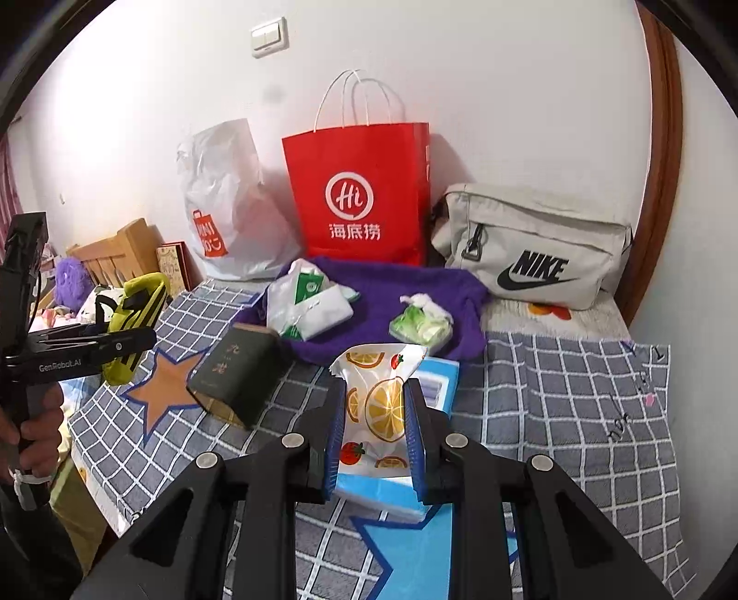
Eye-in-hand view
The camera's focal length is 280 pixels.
[request] From where this photo was taken, how far away is the blue tissue pack @ column 392, row 493?
[reply] 7.5 in
[request] distance camera the dark green book @ column 235, row 373
[reply] 11.4 in
[request] Please tell me the depth of the spot at column 189, row 452 as seen from the camera.
[reply] 10.5 in
[request] Compared to the pouch @ column 133, row 318, how much farther from the lens is the white wipes pack @ column 308, row 304?
[reply] 8.4 in
[request] Depth estimate for the purple towel @ column 392, row 300, please.
[reply] 18.2 in
[request] How far away does the green packet @ column 421, row 323 sit from the point where this was shot?
[reply] 14.9 in
[request] i need the depth for the grey Nike bag @ column 534, row 244
[reply] 14.9 in
[request] Looking at this photo, what's the depth of the spot at column 201, row 358?
[reply] 15.5 in
